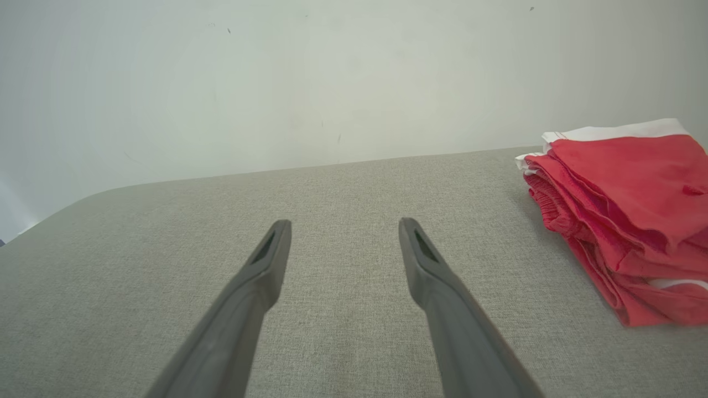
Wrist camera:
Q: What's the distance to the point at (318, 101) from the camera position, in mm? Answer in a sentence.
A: Judging by eye, the point at (318, 101) is 592 mm from the camera.
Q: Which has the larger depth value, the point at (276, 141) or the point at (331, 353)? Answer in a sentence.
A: Comparing how far the point at (276, 141) and the point at (331, 353) are from the camera, the farther is the point at (276, 141).
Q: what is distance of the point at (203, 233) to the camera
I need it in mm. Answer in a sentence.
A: The distance from the camera to the point at (203, 233) is 321 mm.
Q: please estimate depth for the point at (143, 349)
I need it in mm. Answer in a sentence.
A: The depth of the point at (143, 349) is 213 mm.
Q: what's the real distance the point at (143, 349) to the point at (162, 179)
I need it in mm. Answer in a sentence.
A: The 3D distance between the point at (143, 349) and the point at (162, 179) comes to 675 mm.
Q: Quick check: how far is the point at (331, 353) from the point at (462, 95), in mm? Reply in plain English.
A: Straight-line distance, the point at (331, 353) to the point at (462, 95): 557 mm.
